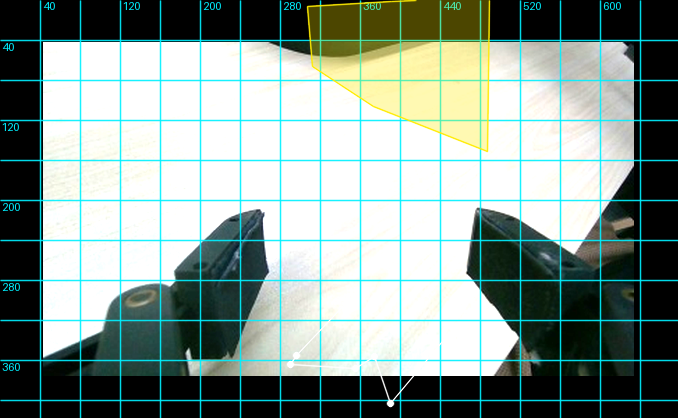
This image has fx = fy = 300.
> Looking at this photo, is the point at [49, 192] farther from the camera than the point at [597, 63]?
no
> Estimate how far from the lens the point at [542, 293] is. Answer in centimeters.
6.9 centimeters
